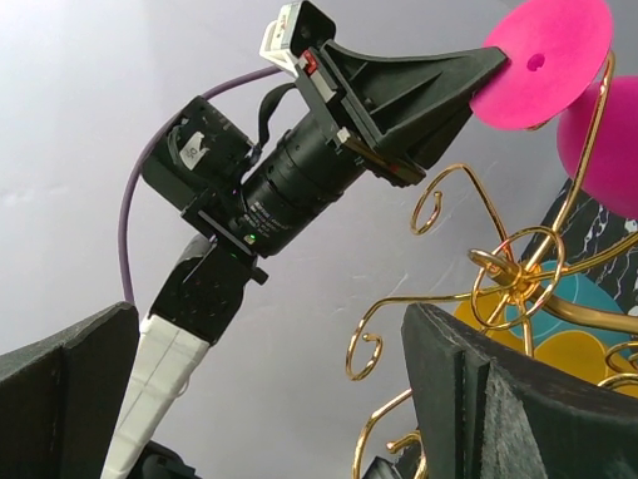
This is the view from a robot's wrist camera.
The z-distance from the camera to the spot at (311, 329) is 79 centimeters.
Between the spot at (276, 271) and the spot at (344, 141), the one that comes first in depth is the spot at (344, 141).
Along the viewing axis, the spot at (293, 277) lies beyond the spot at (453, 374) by 67 centimeters.
